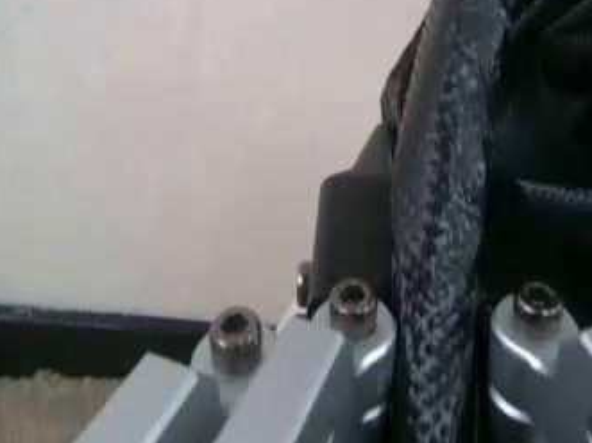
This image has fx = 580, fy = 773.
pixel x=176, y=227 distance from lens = 45 centimeters
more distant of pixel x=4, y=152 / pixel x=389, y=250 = pixel x=4, y=152
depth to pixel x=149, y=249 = 46 centimeters
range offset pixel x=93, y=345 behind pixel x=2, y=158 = 8 centimeters
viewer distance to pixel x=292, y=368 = 8 centimeters
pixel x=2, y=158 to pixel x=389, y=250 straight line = 36 centimeters
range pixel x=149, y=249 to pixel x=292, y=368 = 39 centimeters
